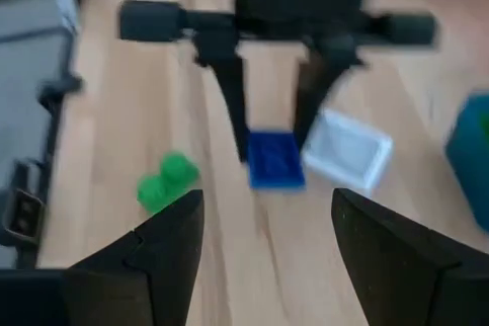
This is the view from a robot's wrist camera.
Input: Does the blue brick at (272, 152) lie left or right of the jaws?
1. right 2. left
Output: 1
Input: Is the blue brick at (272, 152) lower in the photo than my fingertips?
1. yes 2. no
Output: 2
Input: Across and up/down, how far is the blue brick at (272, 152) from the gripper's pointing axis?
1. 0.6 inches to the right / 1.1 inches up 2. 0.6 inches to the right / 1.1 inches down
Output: 2
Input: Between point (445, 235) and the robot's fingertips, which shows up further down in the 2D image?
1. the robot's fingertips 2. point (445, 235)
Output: 2
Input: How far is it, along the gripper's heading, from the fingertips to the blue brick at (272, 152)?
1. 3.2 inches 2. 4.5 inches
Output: 2
